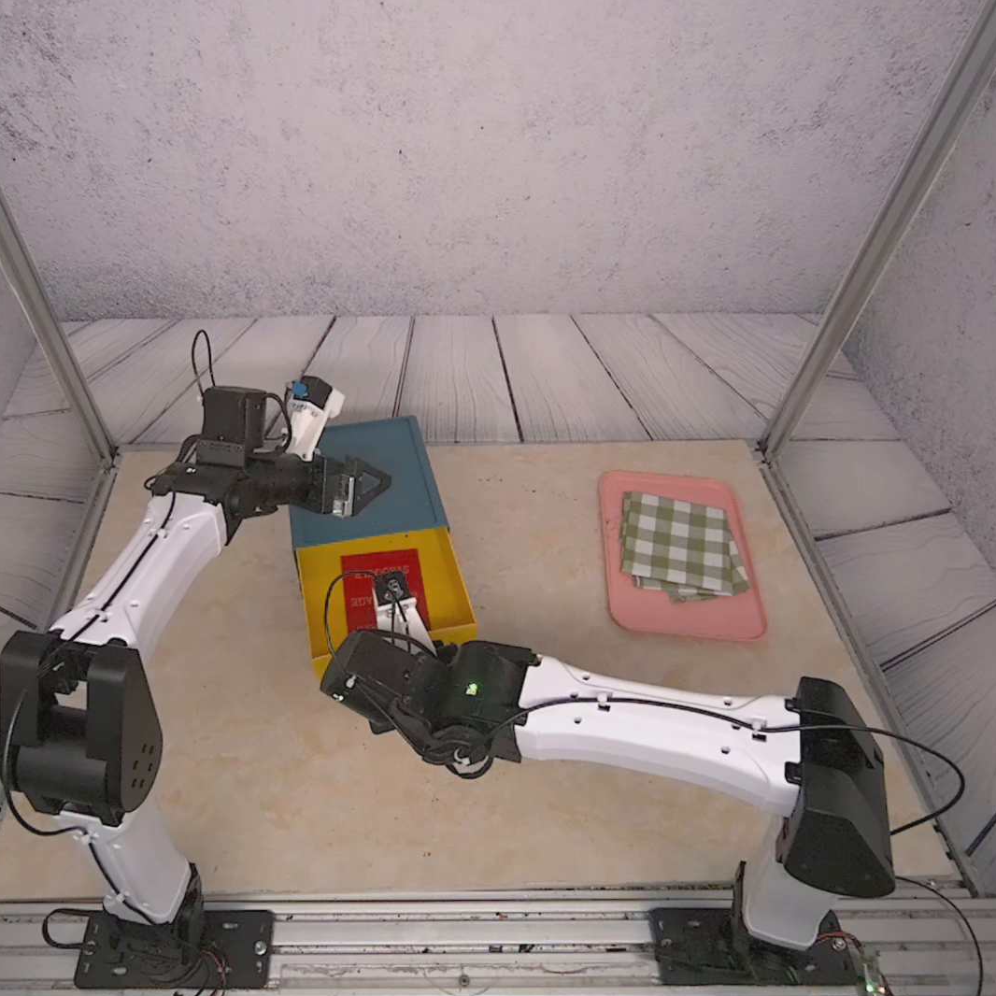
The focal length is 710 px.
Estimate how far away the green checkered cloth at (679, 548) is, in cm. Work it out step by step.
Actual span: about 18.3 cm
Edge pixels: (617, 540), (741, 557)
Apparent span = sqrt((741 - 617)^2 + (557 - 540)^2) = 125 px
Depth = focal length * actual span / apparent span = 710 * 18.3 / 125 = 103.9 cm
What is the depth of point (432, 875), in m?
0.799
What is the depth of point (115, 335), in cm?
110.3
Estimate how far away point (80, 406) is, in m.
1.172
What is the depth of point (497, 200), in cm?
94.5
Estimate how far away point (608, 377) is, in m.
1.169
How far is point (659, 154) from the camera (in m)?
0.901
